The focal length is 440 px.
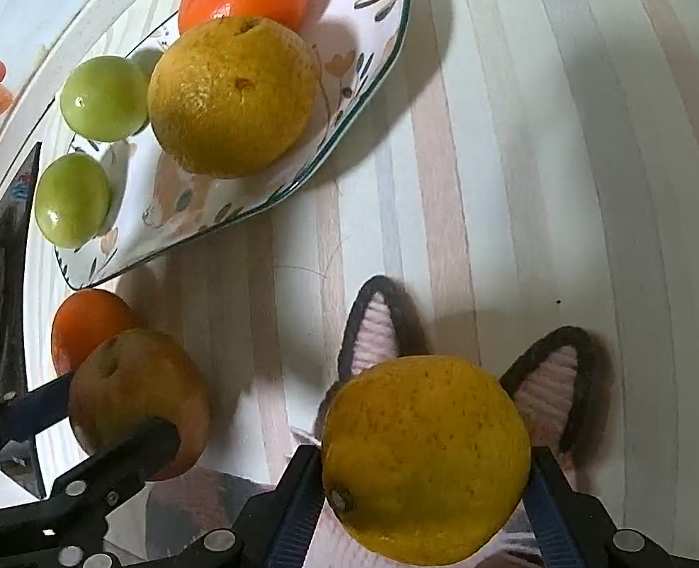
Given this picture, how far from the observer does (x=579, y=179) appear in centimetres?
12.0

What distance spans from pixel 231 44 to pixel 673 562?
0.569ft

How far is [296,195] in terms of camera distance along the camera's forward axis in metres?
0.178

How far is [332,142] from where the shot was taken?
13.5cm

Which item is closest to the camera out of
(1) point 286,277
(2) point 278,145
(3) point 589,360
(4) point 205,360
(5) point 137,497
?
(3) point 589,360

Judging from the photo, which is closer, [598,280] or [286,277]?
[598,280]

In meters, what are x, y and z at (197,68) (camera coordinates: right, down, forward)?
(-0.050, -0.069, 0.122)

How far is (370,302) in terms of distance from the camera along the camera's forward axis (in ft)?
0.507

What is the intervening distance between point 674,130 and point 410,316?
10.9 centimetres

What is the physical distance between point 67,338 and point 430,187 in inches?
7.51

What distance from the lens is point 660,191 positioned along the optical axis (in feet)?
0.350

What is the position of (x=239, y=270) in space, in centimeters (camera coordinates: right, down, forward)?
(-4.9, -0.7, 19.1)

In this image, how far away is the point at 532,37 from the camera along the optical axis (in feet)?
0.434

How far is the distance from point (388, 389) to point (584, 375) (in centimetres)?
6.3

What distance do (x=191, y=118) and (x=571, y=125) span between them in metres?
0.121

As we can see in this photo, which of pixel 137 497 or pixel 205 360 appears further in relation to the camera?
pixel 137 497

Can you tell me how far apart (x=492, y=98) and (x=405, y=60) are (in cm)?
4.2

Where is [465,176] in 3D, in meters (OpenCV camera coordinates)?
(0.038, -0.037, 0.141)

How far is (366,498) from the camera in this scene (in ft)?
0.277

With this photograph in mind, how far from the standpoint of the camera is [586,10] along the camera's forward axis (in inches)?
4.81

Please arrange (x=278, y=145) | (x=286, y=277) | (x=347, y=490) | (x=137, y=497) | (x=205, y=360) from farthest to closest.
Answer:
1. (x=137, y=497)
2. (x=205, y=360)
3. (x=286, y=277)
4. (x=278, y=145)
5. (x=347, y=490)

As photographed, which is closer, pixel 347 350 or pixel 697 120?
pixel 697 120

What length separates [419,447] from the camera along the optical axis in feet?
0.279
